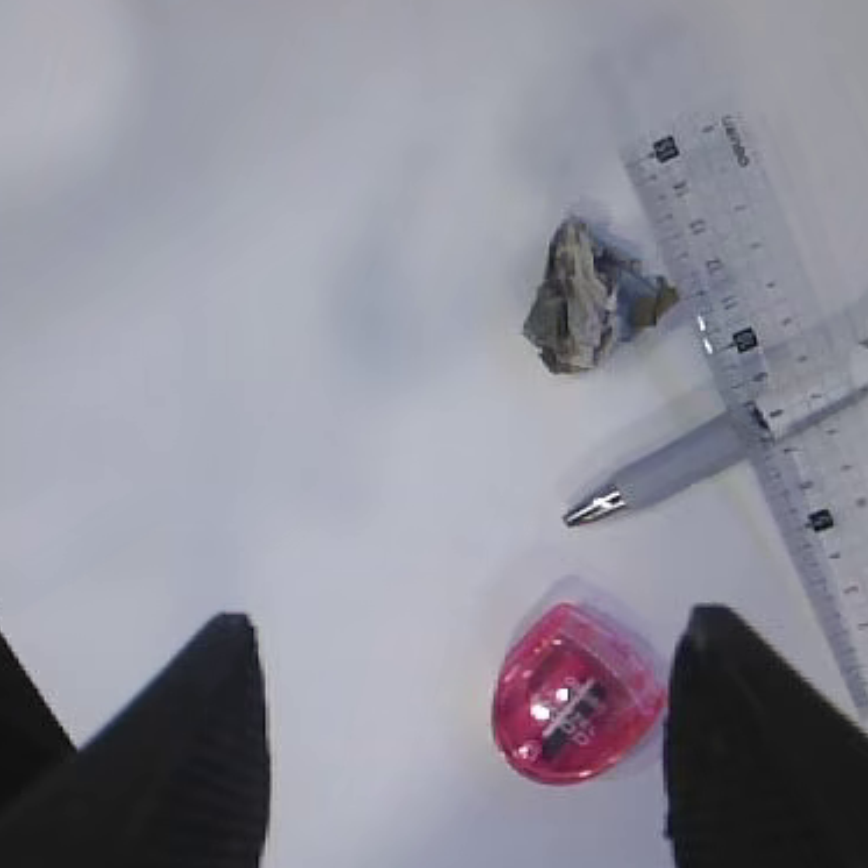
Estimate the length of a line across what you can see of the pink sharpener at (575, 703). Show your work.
Real span ≈ 4.0 cm
Opposite edges: (510, 652), (636, 751)
Span in the image = √((636 - 510)² + (751 - 652)²) = 160 px
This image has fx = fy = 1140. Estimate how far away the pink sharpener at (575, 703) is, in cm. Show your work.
Distance from the camera = focal length × real span / span in the image = 1140 × 4.0 / 160 = 28.5 cm
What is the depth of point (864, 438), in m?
0.285
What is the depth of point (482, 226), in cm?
29.8
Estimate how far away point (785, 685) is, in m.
0.098
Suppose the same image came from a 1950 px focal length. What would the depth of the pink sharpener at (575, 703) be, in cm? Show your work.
Distance from the camera = focal length × real span / span in the image = 1950 × 4.0 / 160 = 48.8 cm
